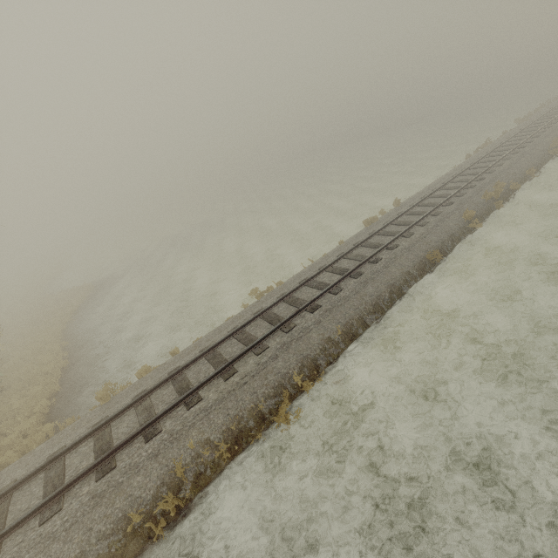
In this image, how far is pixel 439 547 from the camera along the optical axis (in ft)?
17.4

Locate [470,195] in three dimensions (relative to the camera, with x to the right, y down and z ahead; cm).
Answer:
(1137, -495, 1658)

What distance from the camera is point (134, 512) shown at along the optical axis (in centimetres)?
690

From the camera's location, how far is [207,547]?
636 cm

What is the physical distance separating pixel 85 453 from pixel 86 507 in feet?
6.16

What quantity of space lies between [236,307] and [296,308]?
5.29 metres

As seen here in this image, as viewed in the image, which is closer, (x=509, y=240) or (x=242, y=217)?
(x=509, y=240)

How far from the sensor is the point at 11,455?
32.4 feet

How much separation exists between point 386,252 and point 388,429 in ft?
28.0

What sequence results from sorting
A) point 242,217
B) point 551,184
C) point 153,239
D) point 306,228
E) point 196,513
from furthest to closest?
point 153,239 > point 242,217 > point 306,228 > point 551,184 > point 196,513

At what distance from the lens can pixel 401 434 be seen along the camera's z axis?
7.30 metres

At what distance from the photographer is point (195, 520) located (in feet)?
22.7

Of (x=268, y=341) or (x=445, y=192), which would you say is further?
(x=445, y=192)

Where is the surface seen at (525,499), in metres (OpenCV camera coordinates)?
(4.88, 4.36, 5.52)

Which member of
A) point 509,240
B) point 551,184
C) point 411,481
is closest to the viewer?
point 411,481

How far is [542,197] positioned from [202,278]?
888 inches

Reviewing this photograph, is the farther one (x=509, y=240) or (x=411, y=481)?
(x=509, y=240)

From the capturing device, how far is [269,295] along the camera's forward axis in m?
14.1

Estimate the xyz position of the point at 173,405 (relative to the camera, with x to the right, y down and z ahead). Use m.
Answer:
(-3.41, 4.12, 9.06)

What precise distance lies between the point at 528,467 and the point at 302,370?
5704 mm

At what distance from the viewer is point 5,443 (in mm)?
10914
